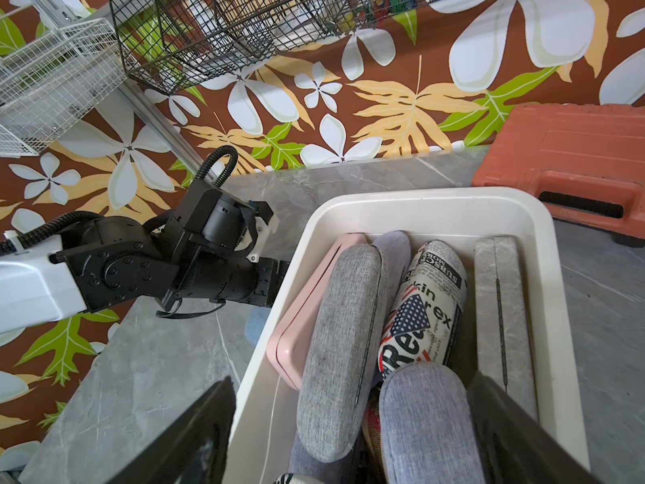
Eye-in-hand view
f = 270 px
Operator: How much approach distance remains between the fingertips and the cream-white storage box at column 420, row 199? Roughly is fine.
Robot: about 199 millimeters
Operator: Is the gripper more to the left than the pink case at column 294, row 331 is? Write 1 for yes and 0 for no.
Robot: 0
Operator: Is the cream-white storage box at column 420, row 199 on the left or right of the gripper as seen in the photo?
Robot: right
Operator: how far forward must the claw go to be level with the pink case at column 294, row 331
Roughly is fine.
Robot: about 114 millimeters
